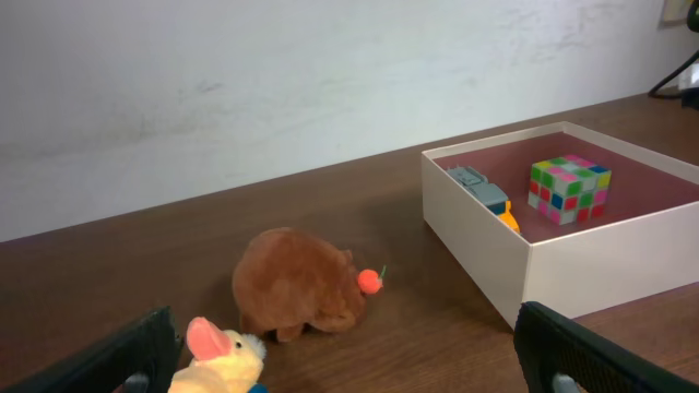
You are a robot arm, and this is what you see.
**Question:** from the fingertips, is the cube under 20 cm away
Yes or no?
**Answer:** no

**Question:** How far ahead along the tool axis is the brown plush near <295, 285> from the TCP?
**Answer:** 15.2 cm

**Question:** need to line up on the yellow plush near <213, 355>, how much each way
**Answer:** left 9.5 cm; down 13.4 cm

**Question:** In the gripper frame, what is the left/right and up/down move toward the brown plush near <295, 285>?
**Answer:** left 4.4 cm; down 11.5 cm

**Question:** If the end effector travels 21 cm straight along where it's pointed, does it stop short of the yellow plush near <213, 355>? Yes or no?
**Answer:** no

